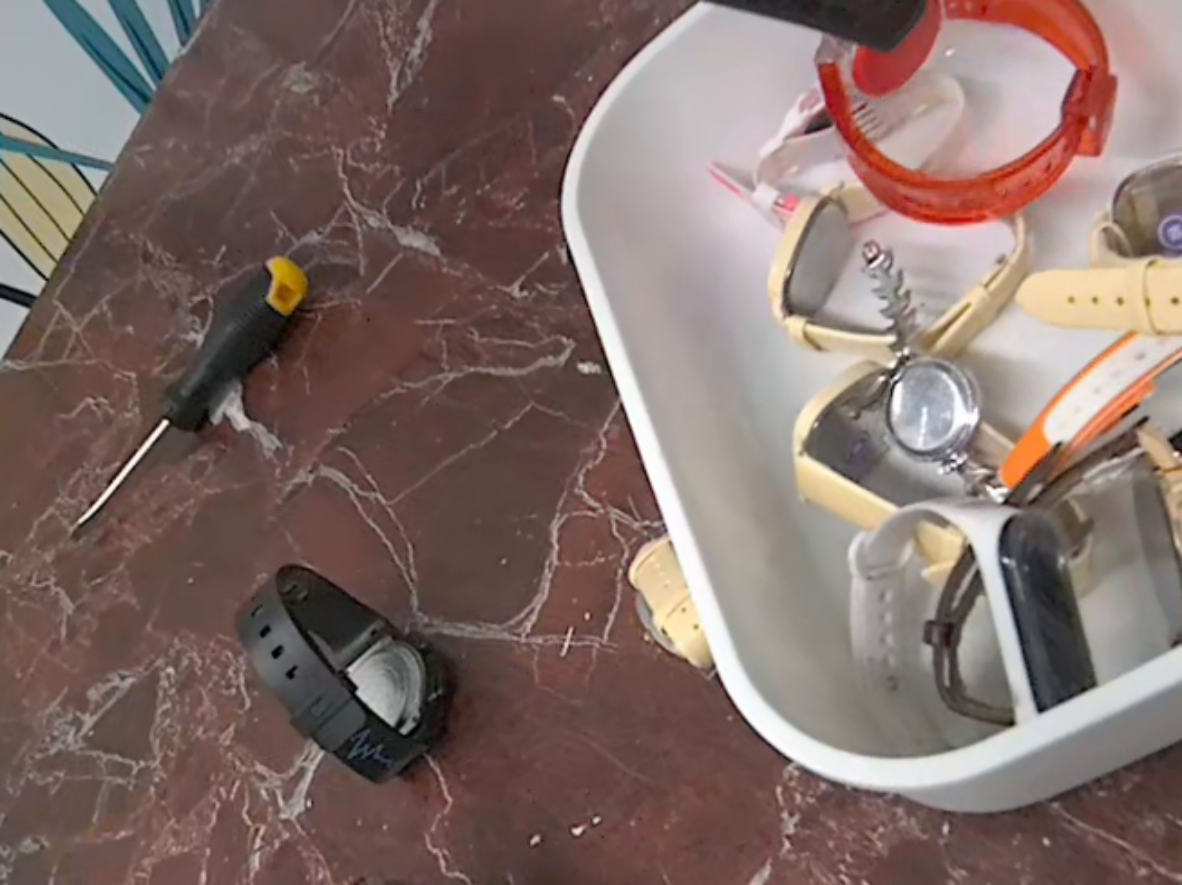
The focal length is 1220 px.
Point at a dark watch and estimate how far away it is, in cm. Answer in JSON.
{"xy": [391, 694], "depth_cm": 41.4}
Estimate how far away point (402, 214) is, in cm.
53.7
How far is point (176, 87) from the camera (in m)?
0.709
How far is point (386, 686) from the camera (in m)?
0.417
